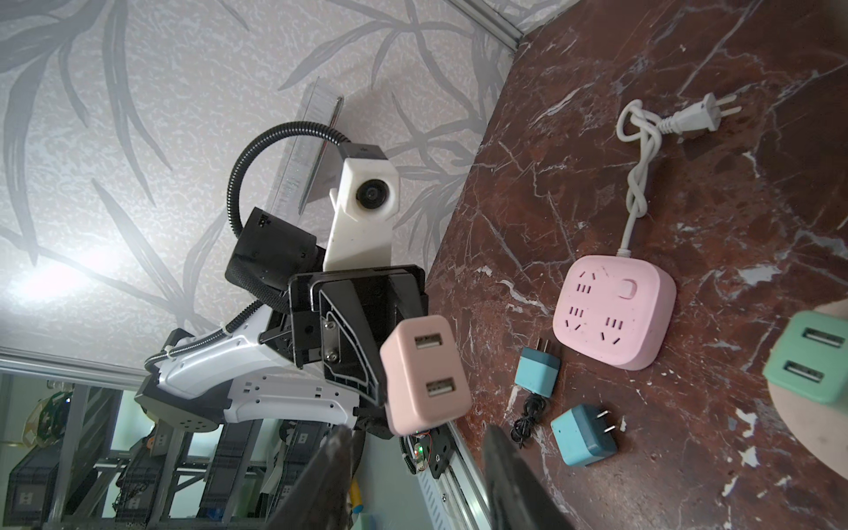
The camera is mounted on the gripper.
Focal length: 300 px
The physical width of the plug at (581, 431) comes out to 1.9 in.
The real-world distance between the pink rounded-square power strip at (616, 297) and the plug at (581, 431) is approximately 5.0 in.
